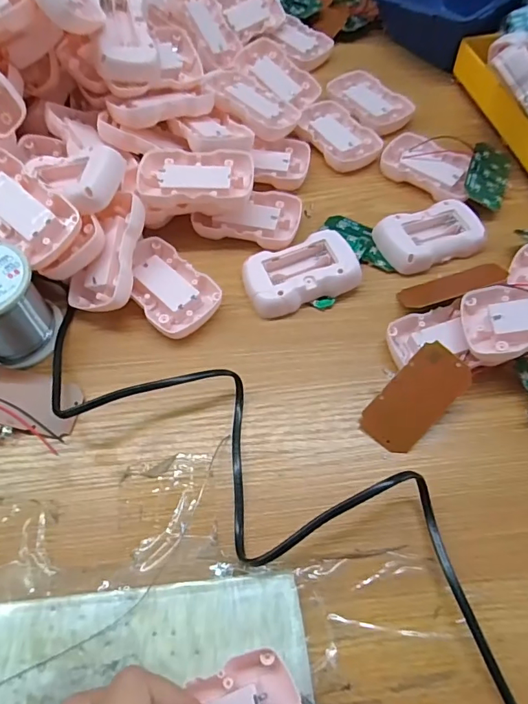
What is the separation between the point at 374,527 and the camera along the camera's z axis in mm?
273

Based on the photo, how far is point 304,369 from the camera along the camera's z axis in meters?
0.324

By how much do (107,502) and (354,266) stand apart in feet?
0.776

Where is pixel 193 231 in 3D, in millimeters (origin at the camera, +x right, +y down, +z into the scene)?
(-59, -101, 383)

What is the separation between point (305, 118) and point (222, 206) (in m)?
0.174

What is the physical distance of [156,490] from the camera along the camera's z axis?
0.916ft

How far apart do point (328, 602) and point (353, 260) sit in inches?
9.11

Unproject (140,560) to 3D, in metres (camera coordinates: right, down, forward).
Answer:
(-0.070, 0.118, 0.258)

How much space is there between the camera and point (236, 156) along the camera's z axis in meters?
0.368

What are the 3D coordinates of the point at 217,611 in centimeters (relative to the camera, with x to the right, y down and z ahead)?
(-2.5, 13.8, 24.2)

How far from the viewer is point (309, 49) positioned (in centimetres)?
51.0

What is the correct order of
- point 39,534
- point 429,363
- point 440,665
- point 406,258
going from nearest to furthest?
point 440,665
point 39,534
point 429,363
point 406,258

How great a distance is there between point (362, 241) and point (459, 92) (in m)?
0.260

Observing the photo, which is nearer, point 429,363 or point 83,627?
point 83,627

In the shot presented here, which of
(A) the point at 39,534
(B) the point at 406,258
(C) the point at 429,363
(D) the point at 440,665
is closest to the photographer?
(D) the point at 440,665

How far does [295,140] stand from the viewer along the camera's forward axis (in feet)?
1.405

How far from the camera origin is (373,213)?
40.5cm

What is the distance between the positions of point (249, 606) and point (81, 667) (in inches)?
3.48

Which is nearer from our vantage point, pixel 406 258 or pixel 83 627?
pixel 83 627

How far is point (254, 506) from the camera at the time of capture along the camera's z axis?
0.276m

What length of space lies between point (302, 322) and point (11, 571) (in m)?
0.241

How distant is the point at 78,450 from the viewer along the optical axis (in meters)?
0.293

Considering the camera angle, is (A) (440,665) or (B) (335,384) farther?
(B) (335,384)
